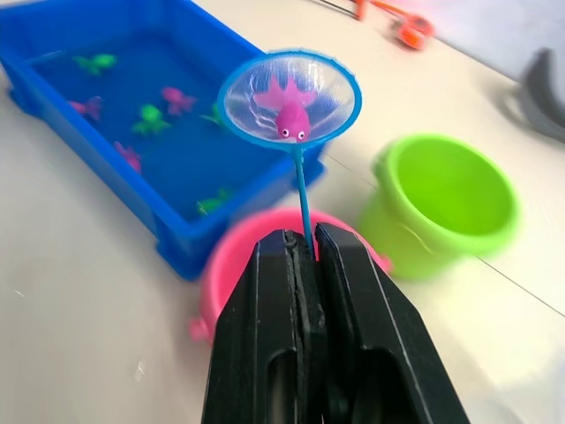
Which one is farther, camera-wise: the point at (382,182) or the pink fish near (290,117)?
The point at (382,182)
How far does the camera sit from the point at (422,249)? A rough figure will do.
About 27 cm
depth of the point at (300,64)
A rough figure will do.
About 18 cm
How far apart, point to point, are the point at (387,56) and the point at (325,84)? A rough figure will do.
About 46 cm
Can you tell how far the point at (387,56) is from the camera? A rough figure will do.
About 57 cm
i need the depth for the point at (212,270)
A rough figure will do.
About 23 cm
